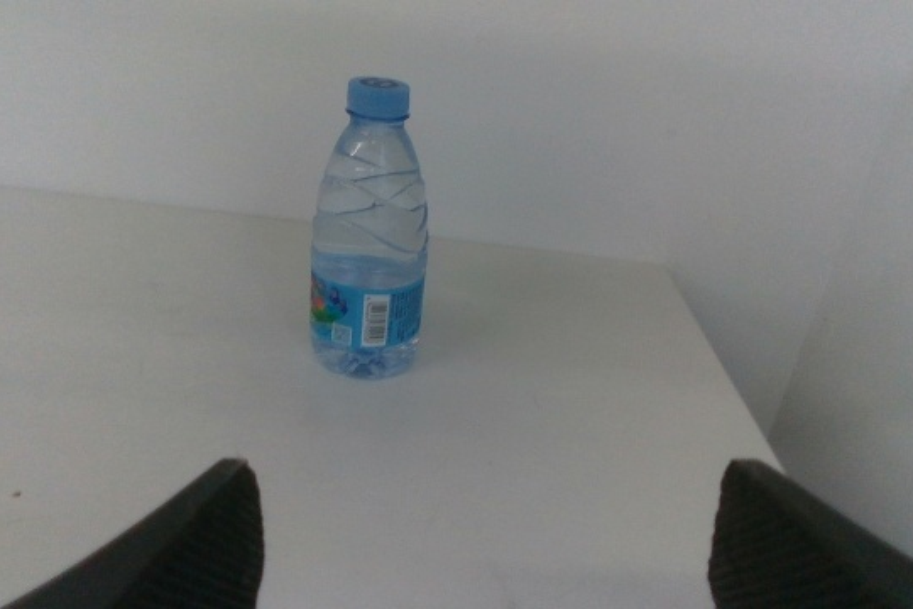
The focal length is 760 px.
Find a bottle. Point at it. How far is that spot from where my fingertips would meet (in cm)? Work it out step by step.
Where the fingertips would meet: at (489, 514), depth ≈ 11.9 cm
Bottle: at (369, 244), depth ≈ 41.9 cm
Ahead = object depth - fingertip depth = 41.9 - 11.9 = 30.0 cm
Right of the fingertips ≈ -4.7 cm
Down from the fingertips ≈ -6.7 cm
Straight-line distance = sqrt(ahead^2 + right^2 + down^2) = sqrt(30.0^2 + (-4.7)^2 + (-6.7)^2) = 31.1 cm
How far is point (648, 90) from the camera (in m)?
0.60
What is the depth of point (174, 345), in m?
0.46
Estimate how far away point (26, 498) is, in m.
0.34
